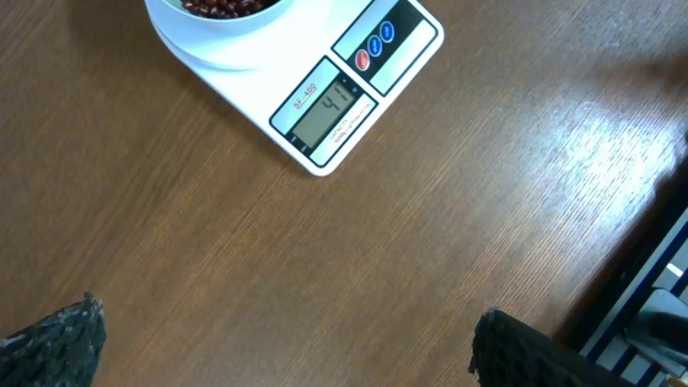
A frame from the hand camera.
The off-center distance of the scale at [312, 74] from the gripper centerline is 13 mm to the right.
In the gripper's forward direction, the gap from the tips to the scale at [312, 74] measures 238 mm.
